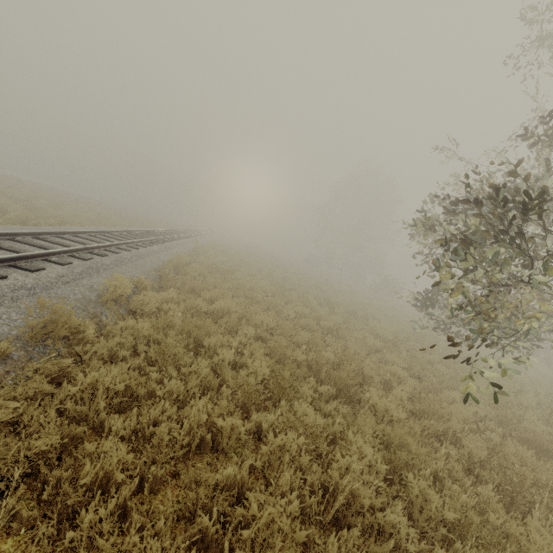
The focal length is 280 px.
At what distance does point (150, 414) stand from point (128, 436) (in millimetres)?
422

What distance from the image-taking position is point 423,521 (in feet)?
11.2

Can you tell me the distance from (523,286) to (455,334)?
8.69 meters

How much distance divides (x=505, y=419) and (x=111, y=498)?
859 centimetres

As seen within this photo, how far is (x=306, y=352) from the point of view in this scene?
7746mm

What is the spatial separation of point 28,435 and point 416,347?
43.1 feet

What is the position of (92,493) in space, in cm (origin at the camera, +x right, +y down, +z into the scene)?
(-175, 207, 263)

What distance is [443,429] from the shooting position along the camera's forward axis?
5.76 meters

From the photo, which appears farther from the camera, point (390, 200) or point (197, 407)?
point (390, 200)

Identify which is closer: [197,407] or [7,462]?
[7,462]

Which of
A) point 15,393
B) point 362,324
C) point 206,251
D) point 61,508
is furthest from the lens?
point 206,251

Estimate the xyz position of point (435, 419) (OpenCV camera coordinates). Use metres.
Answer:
(3.05, 2.75, 5.31)

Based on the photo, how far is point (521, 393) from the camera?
31.3 ft

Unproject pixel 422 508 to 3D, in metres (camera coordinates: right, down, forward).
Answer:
(1.91, 3.04, 3.62)

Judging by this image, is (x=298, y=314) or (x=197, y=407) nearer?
(x=197, y=407)

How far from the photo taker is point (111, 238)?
1288 cm

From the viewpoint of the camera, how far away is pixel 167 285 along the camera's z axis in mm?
9680

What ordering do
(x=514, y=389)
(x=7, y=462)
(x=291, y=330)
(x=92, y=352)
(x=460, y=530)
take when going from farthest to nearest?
(x=514, y=389) > (x=291, y=330) > (x=92, y=352) > (x=460, y=530) > (x=7, y=462)

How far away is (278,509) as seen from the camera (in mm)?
2516

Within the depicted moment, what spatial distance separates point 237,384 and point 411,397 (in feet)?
16.3

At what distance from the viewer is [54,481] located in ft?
8.47
